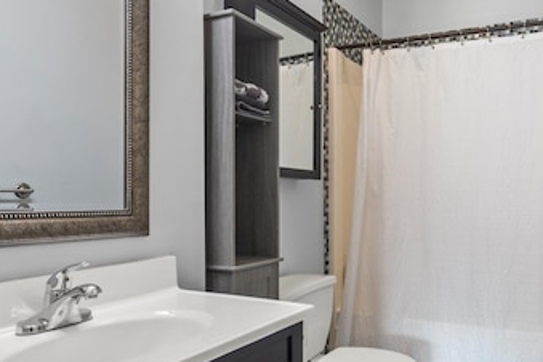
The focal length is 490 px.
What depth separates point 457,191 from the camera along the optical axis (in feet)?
7.78

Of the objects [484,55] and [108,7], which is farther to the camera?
[484,55]

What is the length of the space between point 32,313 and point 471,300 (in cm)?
192

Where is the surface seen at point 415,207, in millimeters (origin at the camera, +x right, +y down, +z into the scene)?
(765, 139, 2507)

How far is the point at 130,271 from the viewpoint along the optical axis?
4.69 feet

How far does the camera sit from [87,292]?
1208mm

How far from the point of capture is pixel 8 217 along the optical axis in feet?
3.97

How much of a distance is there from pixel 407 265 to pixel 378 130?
74 cm

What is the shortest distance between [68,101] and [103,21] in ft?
0.83

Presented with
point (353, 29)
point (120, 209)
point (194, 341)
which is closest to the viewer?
point (194, 341)

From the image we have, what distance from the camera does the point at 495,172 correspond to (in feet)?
7.40

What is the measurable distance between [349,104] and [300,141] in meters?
0.54

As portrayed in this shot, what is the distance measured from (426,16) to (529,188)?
1536 mm

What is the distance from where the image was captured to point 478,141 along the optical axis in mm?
2316

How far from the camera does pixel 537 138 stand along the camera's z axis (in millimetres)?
2153

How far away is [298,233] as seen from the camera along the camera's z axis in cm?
246

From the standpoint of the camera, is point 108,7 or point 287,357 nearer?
point 287,357

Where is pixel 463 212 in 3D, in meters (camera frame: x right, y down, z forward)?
(0.97, 0.16, 2.35)

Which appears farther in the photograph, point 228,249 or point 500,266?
point 500,266

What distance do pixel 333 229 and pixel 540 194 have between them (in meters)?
1.09

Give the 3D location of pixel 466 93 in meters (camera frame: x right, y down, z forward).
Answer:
(0.98, -0.44, 2.35)

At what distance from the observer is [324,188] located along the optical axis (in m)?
2.68

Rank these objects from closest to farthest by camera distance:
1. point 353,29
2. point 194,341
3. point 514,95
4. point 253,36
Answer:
1. point 194,341
2. point 253,36
3. point 514,95
4. point 353,29
